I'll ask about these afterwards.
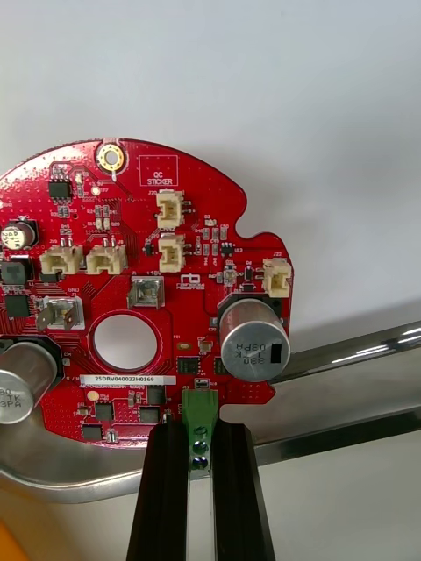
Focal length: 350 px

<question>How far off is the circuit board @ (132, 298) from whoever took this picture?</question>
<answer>~9.7 centimetres.</answer>
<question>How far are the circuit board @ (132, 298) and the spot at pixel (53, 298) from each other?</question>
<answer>~2.3 centimetres.</answer>
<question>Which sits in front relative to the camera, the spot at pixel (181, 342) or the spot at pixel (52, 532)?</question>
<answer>The spot at pixel (181, 342).</answer>
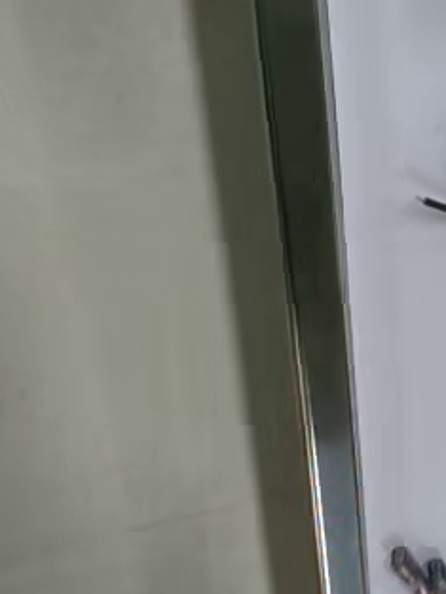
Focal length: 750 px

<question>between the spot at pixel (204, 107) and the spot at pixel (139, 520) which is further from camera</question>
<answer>The spot at pixel (139, 520).</answer>
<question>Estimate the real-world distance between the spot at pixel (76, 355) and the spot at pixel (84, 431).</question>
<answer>~2.0 centimetres.</answer>
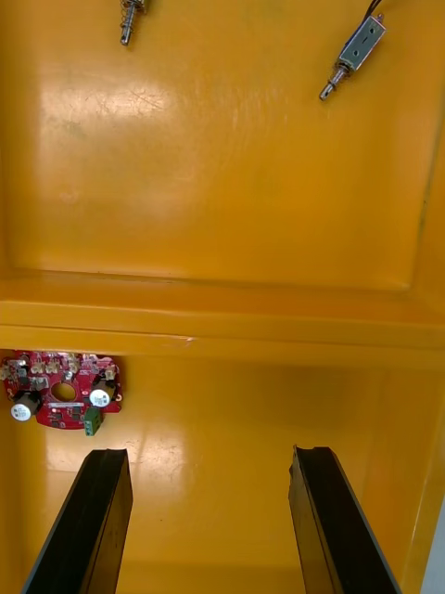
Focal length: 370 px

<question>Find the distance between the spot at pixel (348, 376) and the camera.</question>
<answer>~28.8 centimetres.</answer>
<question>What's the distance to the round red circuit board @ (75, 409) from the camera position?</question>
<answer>~28.9 centimetres.</answer>
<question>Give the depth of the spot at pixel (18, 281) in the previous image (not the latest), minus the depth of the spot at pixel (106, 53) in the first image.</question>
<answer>6.1 centimetres.</answer>
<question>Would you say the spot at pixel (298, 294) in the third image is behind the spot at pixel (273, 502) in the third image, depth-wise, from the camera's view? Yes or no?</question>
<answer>No.</answer>
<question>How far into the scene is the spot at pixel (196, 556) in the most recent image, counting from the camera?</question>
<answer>~33.0 centimetres.</answer>
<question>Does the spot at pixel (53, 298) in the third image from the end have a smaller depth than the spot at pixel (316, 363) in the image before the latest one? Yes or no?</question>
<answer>Yes.</answer>
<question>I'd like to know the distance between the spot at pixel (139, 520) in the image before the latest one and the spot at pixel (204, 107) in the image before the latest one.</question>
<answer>~10.5 centimetres.</answer>
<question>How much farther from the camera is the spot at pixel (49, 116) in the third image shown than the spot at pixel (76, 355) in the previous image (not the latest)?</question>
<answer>7.1 centimetres.</answer>
